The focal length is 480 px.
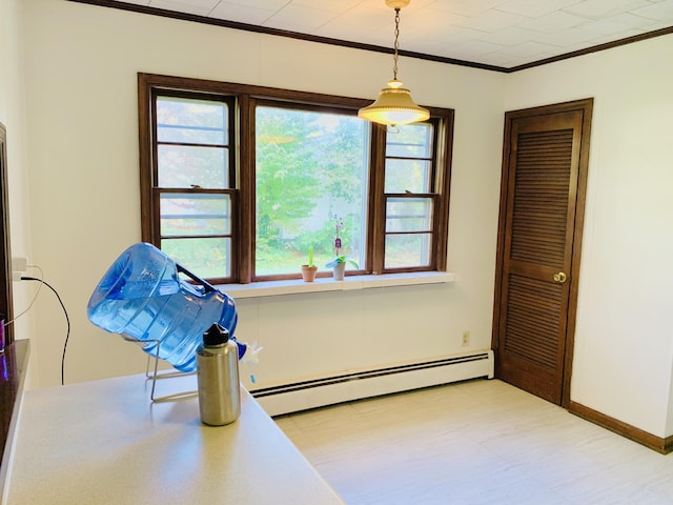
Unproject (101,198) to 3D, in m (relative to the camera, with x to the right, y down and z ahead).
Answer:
(-1.33, -0.31, 2.74)

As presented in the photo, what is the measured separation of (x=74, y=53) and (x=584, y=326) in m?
3.65

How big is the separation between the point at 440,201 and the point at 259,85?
1637 millimetres

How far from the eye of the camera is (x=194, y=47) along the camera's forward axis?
2.86 meters

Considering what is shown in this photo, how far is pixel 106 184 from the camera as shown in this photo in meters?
2.74

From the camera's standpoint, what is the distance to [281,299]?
3277 millimetres

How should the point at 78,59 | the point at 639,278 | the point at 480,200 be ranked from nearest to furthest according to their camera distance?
the point at 78,59 < the point at 639,278 < the point at 480,200

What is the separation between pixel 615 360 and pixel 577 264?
688 millimetres

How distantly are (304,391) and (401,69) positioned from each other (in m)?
2.40

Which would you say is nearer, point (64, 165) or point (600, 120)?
point (64, 165)

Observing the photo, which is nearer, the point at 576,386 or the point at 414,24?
the point at 414,24

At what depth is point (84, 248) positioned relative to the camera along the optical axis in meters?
2.72

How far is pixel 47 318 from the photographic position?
2.64 metres

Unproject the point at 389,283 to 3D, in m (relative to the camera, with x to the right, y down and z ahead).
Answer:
(0.39, 0.23, 3.56)

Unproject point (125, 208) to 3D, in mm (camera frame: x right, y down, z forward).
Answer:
(-1217, -252, 2799)

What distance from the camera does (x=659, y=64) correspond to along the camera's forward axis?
294 cm

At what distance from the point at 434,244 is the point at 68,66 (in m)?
2.73

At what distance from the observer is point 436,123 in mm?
3791

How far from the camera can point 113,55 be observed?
8.77 ft

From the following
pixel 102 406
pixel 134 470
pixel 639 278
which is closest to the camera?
pixel 134 470

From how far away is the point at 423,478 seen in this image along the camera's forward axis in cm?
268

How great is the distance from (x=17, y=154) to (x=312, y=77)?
1799 mm

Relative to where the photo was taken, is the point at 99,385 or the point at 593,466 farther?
the point at 593,466
